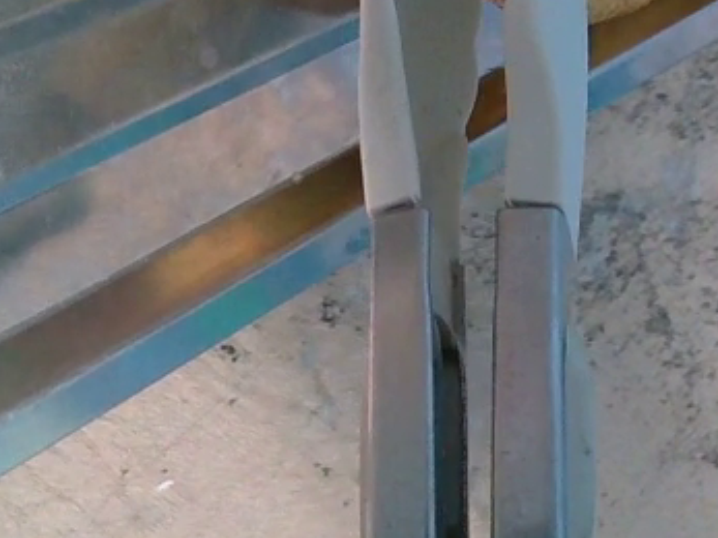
In camera coordinates, the spot at pixel (x=416, y=338) has a depth of 8.7 cm.
Measured from the camera, the spot at pixel (x=698, y=30) is 22.2 cm away.
Comparing how far the spot at pixel (x=539, y=433) and the spot at pixel (x=234, y=216) are from the camera, the nearer is the spot at pixel (x=539, y=433).
Given the spot at pixel (x=605, y=441) and the spot at pixel (x=290, y=294), the farther one from the lens is the spot at pixel (x=605, y=441).
The photo places the spot at pixel (x=301, y=247) at a depth of 17.8 cm.
